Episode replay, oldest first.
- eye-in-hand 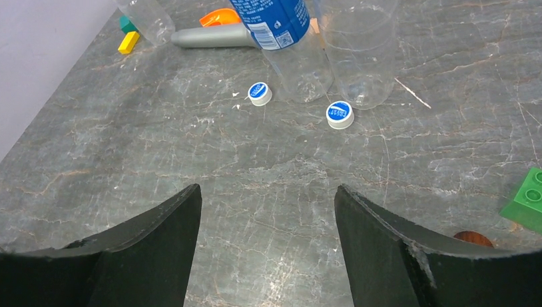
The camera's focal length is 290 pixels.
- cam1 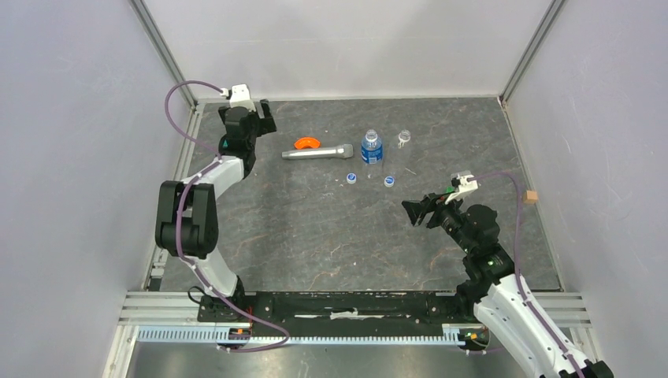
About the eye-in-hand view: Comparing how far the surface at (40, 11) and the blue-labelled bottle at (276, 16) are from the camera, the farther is the surface at (40, 11).
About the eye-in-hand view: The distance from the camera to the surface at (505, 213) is 23.2cm.
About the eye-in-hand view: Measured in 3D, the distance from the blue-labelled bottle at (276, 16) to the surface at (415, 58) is 18.5cm.
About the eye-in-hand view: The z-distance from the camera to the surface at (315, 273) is 27.2cm.
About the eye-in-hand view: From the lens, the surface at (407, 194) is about 27.4cm away.
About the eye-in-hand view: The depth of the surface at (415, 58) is 33.8cm.
